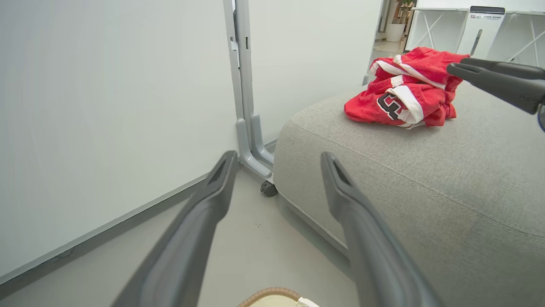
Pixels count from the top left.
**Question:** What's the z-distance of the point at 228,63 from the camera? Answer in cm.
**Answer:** 64.7 centimeters.

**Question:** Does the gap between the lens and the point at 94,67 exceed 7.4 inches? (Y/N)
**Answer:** Y.

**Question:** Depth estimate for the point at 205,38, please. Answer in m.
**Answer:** 0.567 meters.

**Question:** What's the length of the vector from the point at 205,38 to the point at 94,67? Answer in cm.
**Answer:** 27.1 centimeters.

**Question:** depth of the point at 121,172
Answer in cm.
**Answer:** 54.3 centimeters.

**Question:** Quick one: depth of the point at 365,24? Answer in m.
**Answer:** 1.092 meters.

